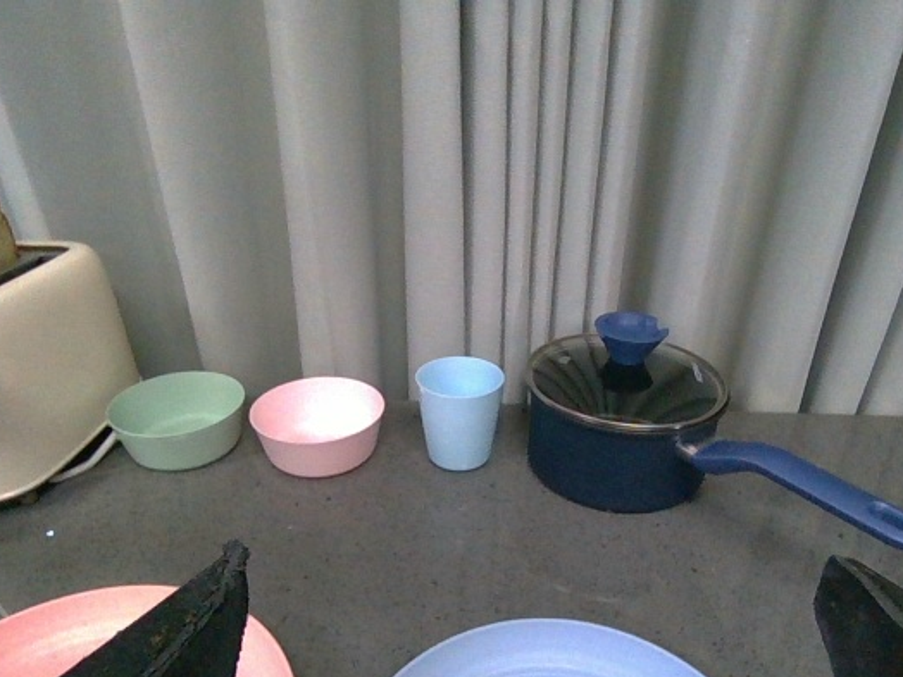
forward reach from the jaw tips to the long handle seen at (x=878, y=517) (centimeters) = 25.6
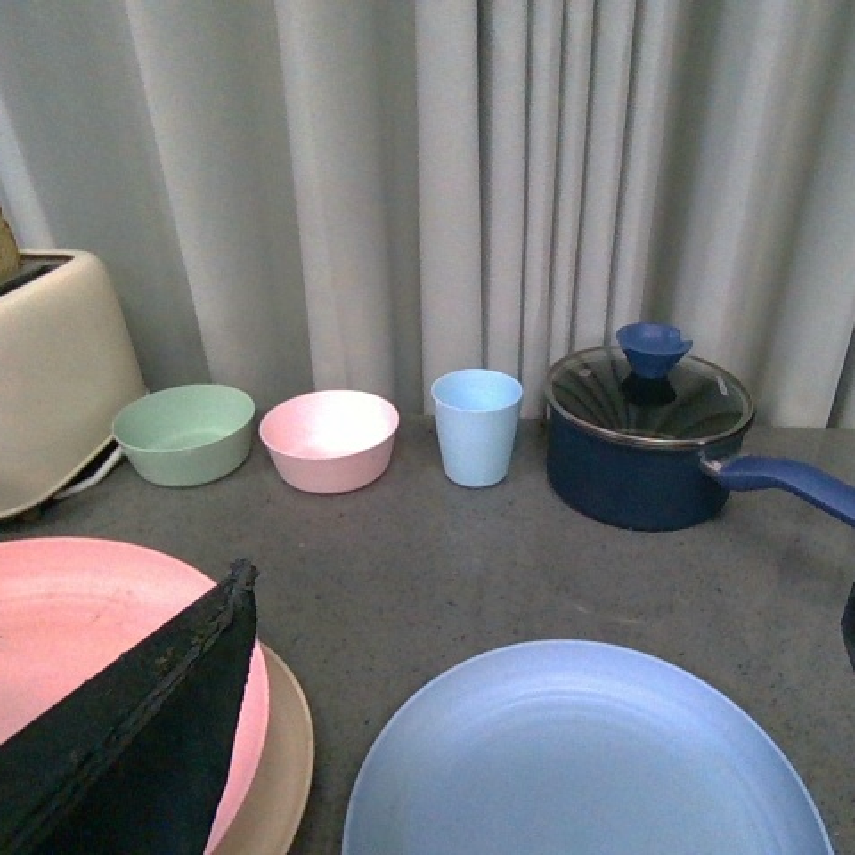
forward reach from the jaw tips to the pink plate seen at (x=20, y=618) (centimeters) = 22.5
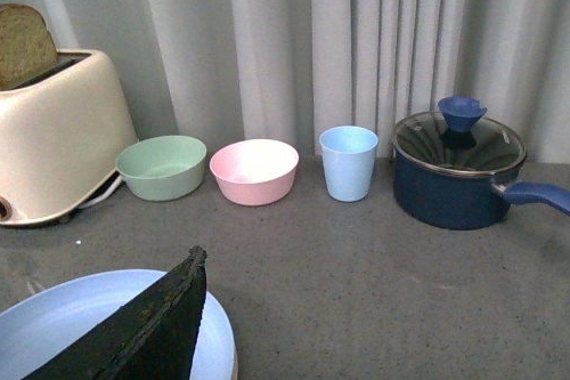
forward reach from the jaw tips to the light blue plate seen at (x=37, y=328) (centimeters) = 19.0
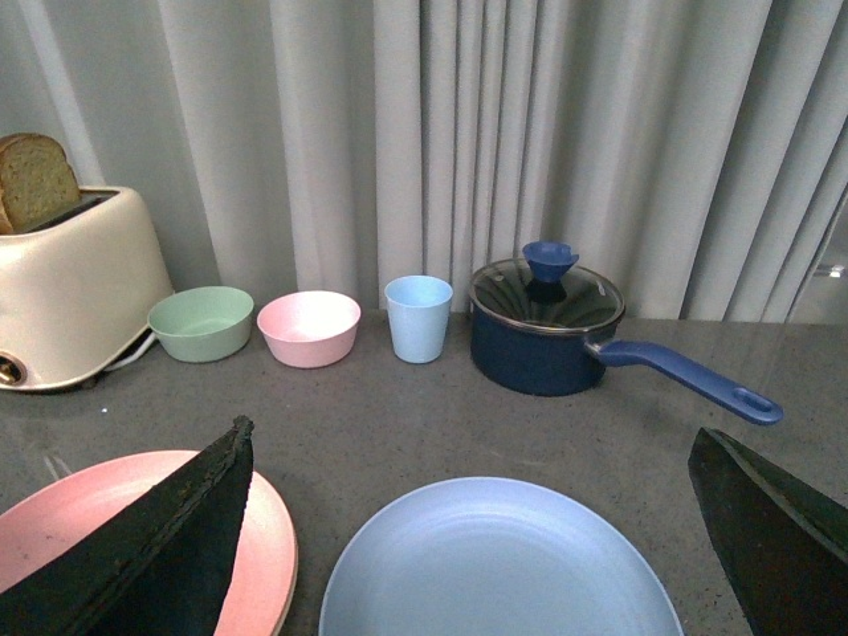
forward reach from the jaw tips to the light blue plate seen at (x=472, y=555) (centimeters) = 17.5
